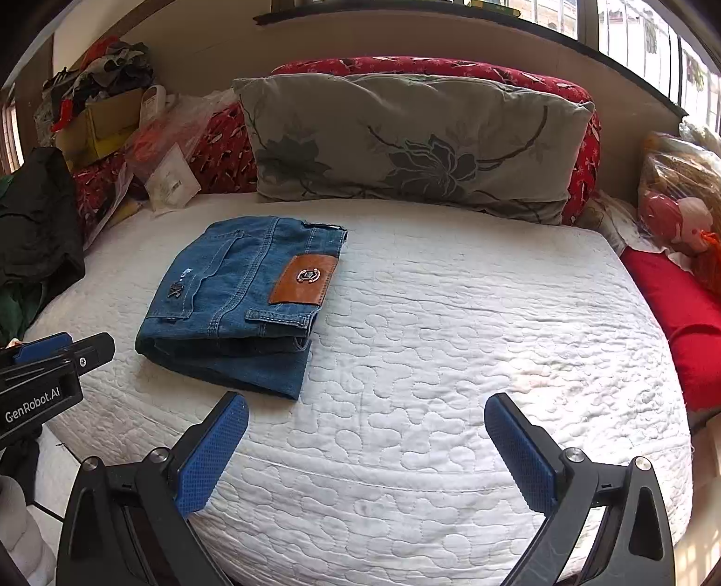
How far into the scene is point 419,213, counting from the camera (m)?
0.473 m
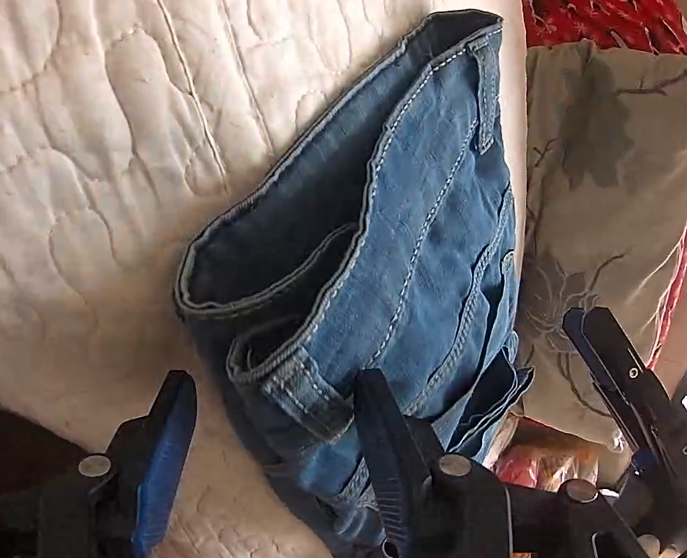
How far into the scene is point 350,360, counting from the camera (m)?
0.115 m
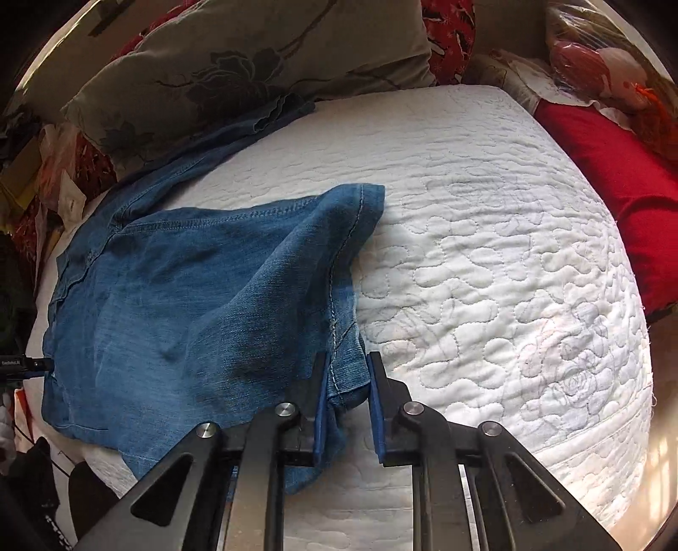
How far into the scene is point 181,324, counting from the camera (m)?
0.171 m
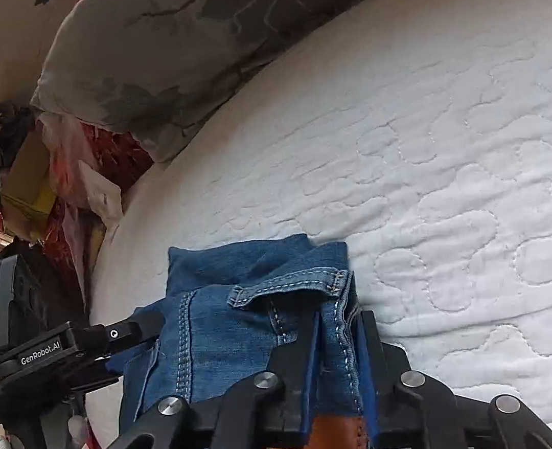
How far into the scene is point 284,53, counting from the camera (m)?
0.292 m
